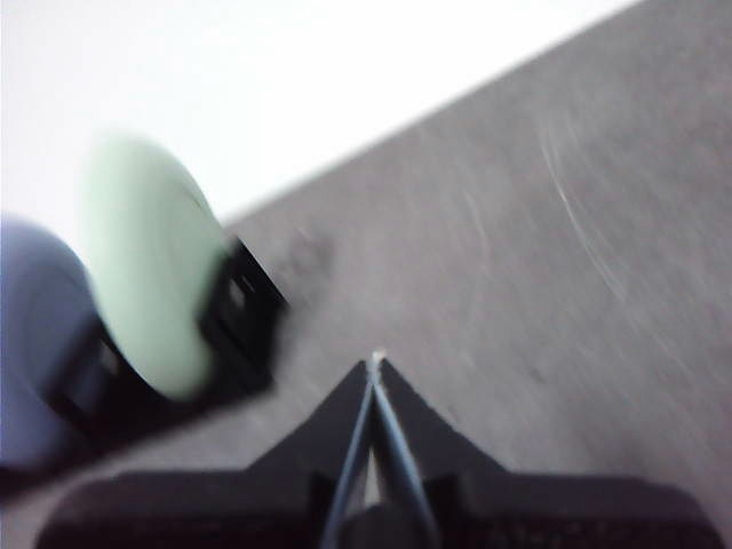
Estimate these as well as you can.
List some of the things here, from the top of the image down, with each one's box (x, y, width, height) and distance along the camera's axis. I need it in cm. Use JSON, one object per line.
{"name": "light green object", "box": [81, 137, 147, 263], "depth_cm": 34.3}
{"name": "blue object", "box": [0, 215, 108, 255], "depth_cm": 42.0}
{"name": "black holder", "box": [0, 240, 286, 258], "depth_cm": 42.2}

